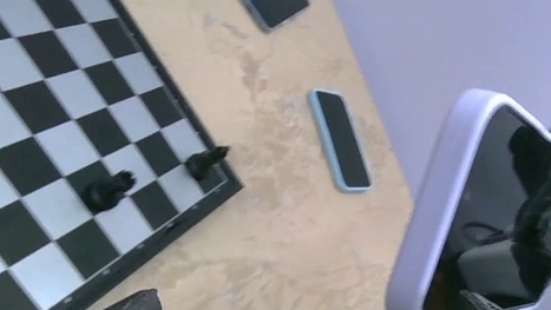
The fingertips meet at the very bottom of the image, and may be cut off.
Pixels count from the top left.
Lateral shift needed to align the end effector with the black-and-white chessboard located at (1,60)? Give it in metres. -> Left: 0.231 metres
